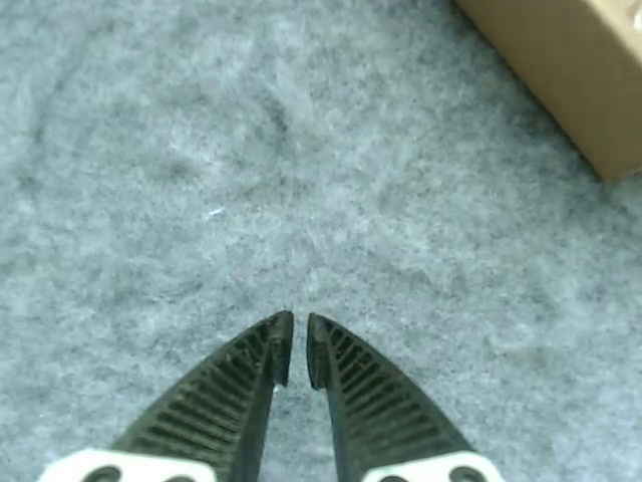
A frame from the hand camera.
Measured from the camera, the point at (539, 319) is 0.137 meters away.
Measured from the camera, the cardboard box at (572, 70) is 0.125 meters away.
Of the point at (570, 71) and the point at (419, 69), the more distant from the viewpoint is the point at (419, 69).
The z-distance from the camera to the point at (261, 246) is 0.145 meters.
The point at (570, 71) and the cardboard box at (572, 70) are 0.001 meters apart.
